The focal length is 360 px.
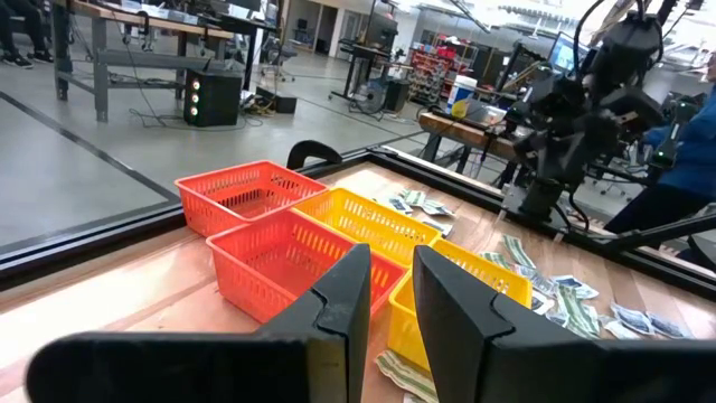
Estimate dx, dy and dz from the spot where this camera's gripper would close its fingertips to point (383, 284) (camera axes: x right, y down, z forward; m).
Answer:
(0.012, 0.060, 0.250)

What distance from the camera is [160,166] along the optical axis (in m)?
2.123

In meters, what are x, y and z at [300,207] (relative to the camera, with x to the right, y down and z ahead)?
(-0.071, 0.003, 0.427)

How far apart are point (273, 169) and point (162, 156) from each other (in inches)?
82.52

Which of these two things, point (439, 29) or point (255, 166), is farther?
point (439, 29)

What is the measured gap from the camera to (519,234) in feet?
2.089

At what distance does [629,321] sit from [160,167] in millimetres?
2271

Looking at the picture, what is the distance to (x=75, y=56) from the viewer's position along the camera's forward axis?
310.8 cm

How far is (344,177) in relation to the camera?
2.239 feet

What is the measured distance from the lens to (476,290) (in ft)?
0.245

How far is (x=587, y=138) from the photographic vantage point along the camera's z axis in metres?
0.478

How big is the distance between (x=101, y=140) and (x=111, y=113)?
601 millimetres

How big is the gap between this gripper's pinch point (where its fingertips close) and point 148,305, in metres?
0.278

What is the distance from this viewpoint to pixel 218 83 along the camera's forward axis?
2.886 m

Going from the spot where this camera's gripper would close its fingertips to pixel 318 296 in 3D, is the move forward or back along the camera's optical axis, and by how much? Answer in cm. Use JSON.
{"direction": "back", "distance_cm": 3.7}

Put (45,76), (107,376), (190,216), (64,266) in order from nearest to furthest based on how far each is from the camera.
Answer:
(107,376) < (64,266) < (190,216) < (45,76)

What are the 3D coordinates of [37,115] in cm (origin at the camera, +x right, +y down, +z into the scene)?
(-215.9, -59.3, 239.2)

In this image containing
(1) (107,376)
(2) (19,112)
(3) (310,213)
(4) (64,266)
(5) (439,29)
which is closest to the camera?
(1) (107,376)

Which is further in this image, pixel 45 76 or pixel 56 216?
pixel 45 76

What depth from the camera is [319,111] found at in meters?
3.987

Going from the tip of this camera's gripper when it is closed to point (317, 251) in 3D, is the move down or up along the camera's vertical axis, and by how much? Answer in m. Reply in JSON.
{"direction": "down", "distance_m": 0.032}

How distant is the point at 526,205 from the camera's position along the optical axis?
0.674m

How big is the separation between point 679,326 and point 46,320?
694mm

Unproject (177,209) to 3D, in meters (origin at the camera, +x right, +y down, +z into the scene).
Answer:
(-0.207, 0.006, 0.406)

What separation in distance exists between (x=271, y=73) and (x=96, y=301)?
160.37 inches

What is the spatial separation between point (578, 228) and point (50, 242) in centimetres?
75.6

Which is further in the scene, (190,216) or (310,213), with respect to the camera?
(310,213)
